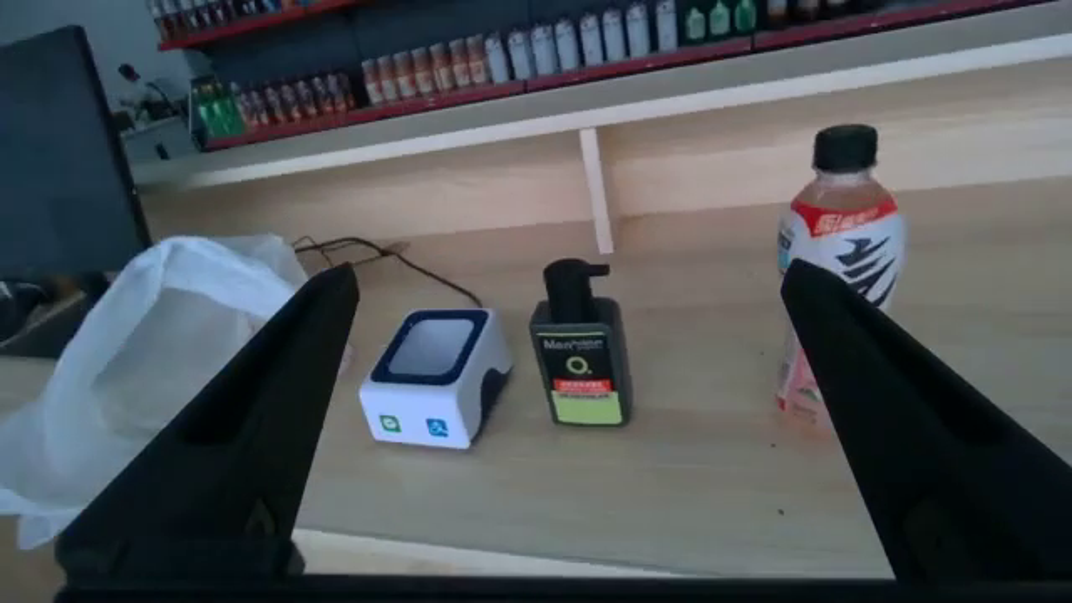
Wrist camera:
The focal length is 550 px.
| breadth of the bottle near (575, 325) | 0.063 m. |
| further back: the bottle near (575, 325) or the bag near (198, 292) | The bag. |
